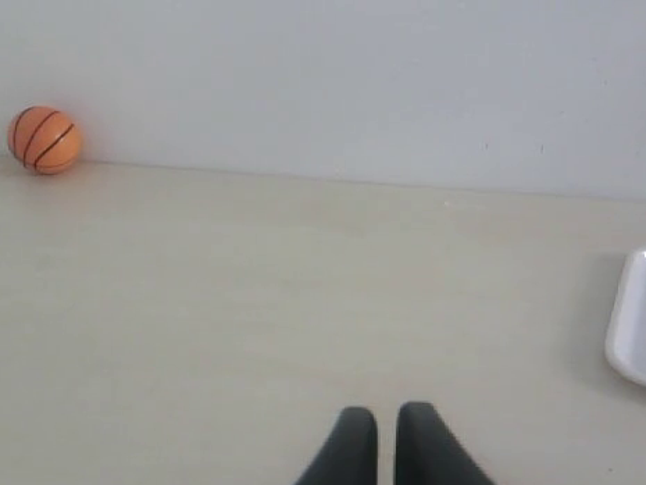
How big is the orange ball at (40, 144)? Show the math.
Actual size ≈ 6.3 cm
Edges: (22, 163), (70, 115)
Size in the image = √((70 − 22)² + (163 − 115)²) = 68 px
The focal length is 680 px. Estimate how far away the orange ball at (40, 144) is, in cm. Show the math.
Depth = focal length × actual size / size in the image = 680 × 6.3 / 68 = 63.0 cm
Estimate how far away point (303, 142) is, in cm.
67.8
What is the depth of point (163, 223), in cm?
59.7
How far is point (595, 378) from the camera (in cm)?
44.6
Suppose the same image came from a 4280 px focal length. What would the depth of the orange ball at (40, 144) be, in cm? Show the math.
Depth = focal length × actual size / size in the image = 4280 × 6.3 / 68 = 396.5 cm
